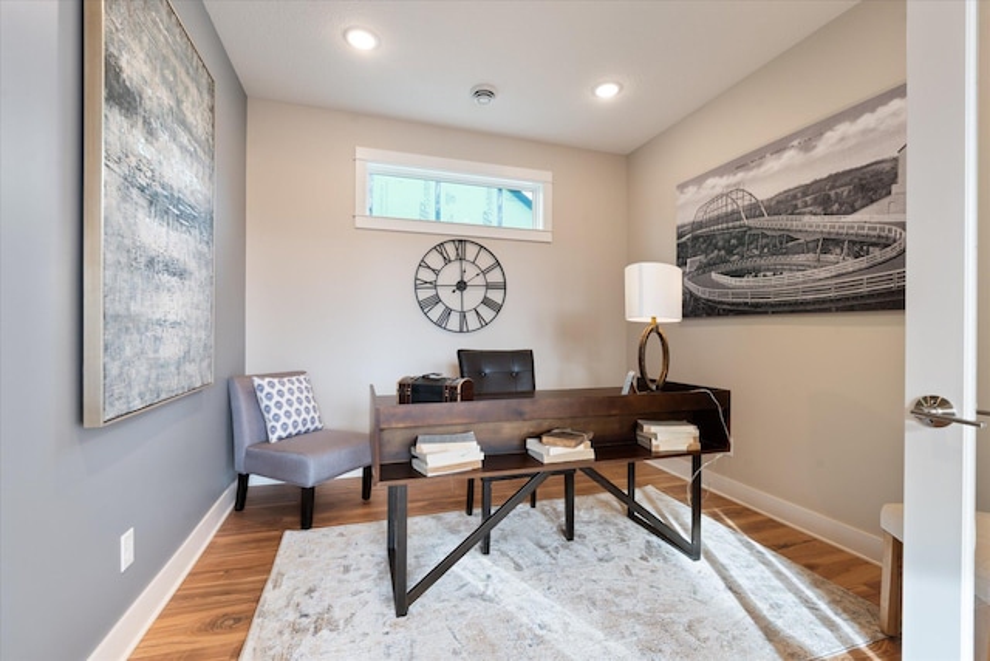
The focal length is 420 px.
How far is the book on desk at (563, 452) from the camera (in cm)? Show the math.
Opposite edges: (526, 449), (594, 454)
True span: about 28.2 cm
Apparent span = sqrt((594 - 526)^2 + (454 - 449)^2) = 68 px
Depth = focal length * true span / apparent span = 420 * 28.2 / 68 = 174.2 cm
